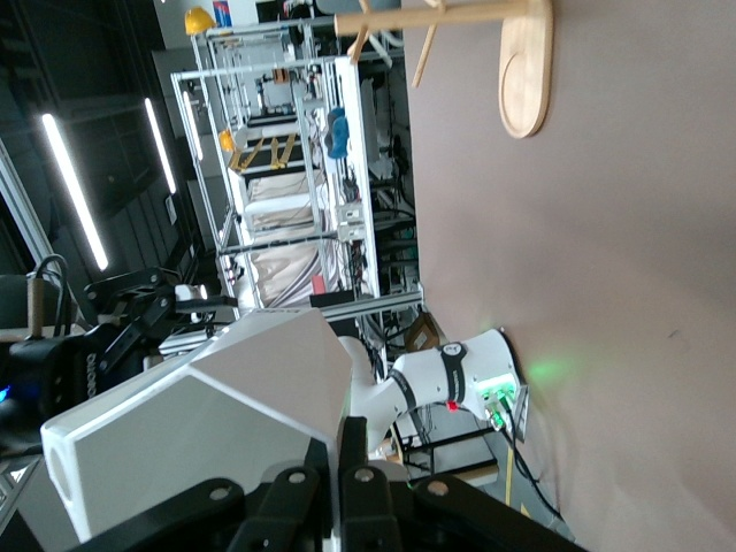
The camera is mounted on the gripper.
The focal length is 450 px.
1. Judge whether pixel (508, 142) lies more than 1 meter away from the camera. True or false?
False
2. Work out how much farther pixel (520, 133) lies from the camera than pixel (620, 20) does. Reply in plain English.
The extra depth of pixel (520, 133) over pixel (620, 20) is 0.243 meters.
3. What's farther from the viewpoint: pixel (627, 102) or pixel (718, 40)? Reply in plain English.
Measured from the camera, the farther of pixel (627, 102) and pixel (718, 40) is pixel (627, 102).
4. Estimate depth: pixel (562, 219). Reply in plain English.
From the lens, pixel (562, 219) is about 0.693 meters away.
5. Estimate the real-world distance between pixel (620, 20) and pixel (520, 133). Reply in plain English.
The real-world distance between pixel (620, 20) and pixel (520, 133) is approximately 0.251 meters.
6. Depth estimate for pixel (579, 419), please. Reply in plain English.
The photo places pixel (579, 419) at a depth of 0.754 meters.
